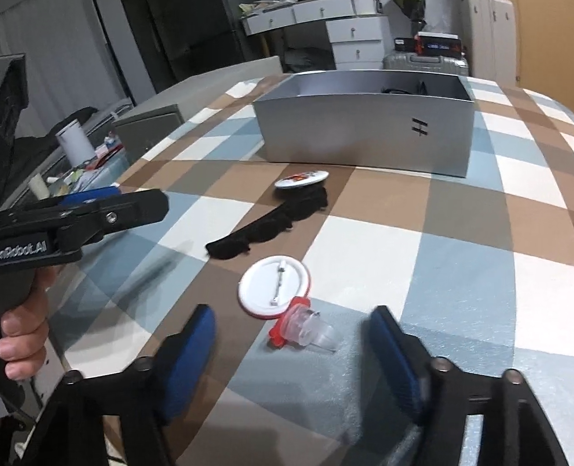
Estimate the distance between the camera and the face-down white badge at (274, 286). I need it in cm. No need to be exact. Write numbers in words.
Fifteen centimetres.
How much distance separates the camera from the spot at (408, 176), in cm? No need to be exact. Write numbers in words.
Twenty centimetres.
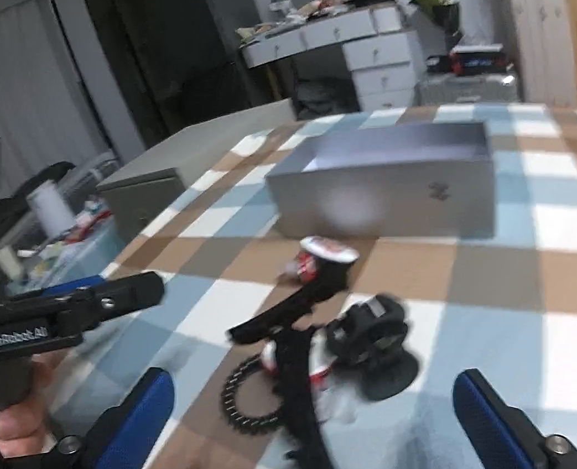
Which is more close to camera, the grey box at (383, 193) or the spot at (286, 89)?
The grey box at (383, 193).
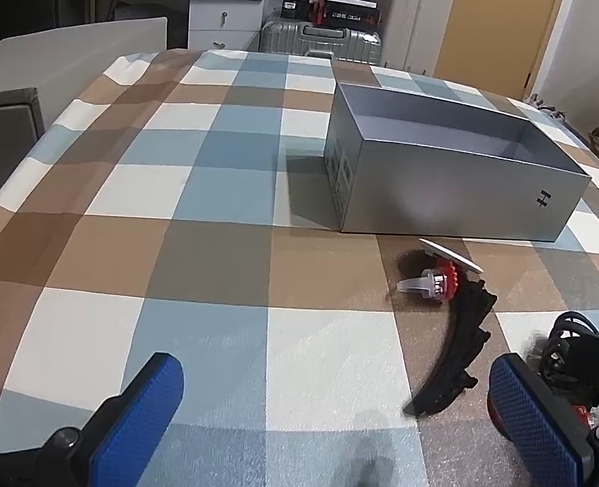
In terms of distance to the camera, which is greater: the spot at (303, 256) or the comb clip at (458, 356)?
The spot at (303, 256).
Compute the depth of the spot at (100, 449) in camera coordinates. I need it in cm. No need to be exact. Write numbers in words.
Six centimetres.
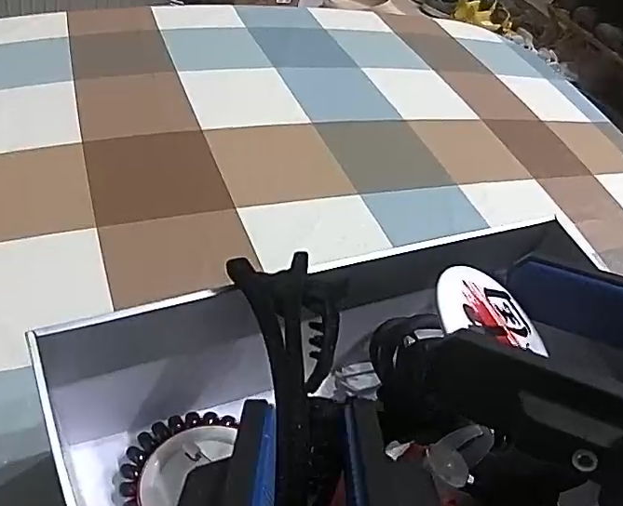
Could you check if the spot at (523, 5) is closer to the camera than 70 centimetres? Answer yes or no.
No.
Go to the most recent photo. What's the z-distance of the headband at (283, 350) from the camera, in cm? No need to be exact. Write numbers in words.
Thirteen centimetres.
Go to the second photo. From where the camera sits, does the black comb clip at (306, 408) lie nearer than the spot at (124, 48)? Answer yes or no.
Yes.
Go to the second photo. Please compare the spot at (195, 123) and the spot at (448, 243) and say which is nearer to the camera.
The spot at (448, 243).
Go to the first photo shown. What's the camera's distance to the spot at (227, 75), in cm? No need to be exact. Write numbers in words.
Fifty-five centimetres.
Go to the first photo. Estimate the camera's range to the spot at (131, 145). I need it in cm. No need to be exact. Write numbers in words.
Sixty-eight centimetres.
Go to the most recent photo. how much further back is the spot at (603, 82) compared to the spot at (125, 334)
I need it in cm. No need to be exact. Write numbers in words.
One hundred twenty-nine centimetres.
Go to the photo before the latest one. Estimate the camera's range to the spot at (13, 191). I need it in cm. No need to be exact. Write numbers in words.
Twenty-three centimetres.
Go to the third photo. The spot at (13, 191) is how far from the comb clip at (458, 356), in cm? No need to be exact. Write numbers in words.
Thirty-two centimetres.
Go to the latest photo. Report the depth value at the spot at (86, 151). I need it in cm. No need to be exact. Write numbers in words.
Twenty-seven centimetres.
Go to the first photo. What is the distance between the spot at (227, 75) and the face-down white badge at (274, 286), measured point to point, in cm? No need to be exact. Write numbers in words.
Fifty-eight centimetres.
